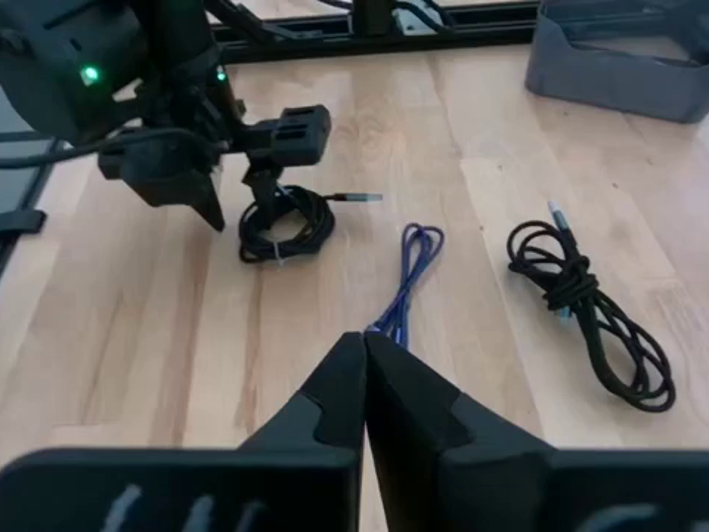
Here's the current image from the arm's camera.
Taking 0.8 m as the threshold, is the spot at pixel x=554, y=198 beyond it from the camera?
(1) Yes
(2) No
(2) No
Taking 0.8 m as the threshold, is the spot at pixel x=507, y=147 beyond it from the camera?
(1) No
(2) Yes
(1) No
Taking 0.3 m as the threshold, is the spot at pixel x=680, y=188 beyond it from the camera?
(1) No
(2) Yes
(2) Yes
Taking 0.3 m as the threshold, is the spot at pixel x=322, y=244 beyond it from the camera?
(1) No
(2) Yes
(2) Yes
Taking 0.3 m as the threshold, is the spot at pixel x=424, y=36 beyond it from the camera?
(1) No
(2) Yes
(2) Yes
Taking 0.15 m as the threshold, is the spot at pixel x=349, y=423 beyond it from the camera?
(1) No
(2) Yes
(1) No
